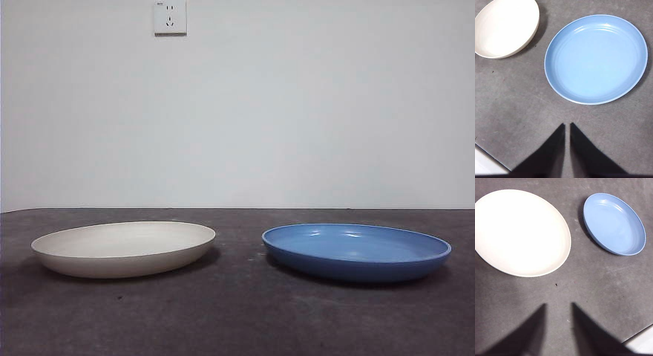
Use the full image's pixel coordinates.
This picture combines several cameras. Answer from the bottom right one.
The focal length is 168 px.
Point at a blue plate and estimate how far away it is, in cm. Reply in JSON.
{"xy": [614, 222], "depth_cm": 48.9}
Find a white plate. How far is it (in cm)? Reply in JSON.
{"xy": [517, 231], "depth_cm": 35.3}
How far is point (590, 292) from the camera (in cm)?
36.6
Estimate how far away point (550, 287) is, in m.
0.334
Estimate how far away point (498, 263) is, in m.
0.300
